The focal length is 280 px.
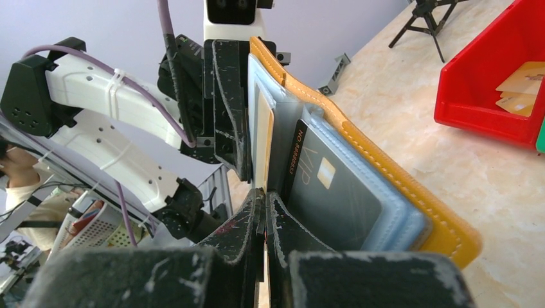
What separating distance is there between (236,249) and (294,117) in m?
0.069

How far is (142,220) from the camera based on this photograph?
0.844 m

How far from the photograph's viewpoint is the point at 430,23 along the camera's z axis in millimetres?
515

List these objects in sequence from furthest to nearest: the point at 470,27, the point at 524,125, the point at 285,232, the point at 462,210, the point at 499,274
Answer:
the point at 470,27
the point at 462,210
the point at 524,125
the point at 499,274
the point at 285,232

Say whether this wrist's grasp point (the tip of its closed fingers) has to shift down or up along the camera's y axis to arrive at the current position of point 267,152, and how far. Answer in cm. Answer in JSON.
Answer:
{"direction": "up", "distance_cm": 2.2}

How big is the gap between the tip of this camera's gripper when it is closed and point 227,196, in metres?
0.558

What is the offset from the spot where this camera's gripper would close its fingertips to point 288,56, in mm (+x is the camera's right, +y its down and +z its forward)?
(19, -113, 109)

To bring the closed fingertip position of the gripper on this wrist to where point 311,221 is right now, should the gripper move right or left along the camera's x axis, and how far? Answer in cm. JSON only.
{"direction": "right", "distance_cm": 2.1}

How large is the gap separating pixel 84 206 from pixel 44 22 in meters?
0.525

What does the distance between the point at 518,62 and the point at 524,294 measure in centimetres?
28.9

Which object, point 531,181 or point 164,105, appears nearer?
point 531,181

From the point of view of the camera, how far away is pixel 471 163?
31.8 centimetres

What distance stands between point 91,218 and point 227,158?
31.16 inches

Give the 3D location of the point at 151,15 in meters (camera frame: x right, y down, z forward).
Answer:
(-0.287, -0.333, 0.651)

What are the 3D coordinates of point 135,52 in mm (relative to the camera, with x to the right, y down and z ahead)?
(-337, -253, 676)

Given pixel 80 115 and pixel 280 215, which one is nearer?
pixel 280 215

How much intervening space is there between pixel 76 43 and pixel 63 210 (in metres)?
0.722

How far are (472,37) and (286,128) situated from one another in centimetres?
51.4

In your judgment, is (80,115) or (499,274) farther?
(80,115)

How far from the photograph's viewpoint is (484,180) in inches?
11.61

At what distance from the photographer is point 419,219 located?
69 millimetres

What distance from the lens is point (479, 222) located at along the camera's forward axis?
0.272m

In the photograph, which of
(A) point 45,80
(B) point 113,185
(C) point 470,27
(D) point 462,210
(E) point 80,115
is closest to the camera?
(D) point 462,210

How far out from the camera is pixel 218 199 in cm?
70.6

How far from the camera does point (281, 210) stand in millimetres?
107

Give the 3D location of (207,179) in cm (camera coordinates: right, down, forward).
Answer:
(-20.1, 7.4, 85.6)

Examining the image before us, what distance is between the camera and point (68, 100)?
361 mm
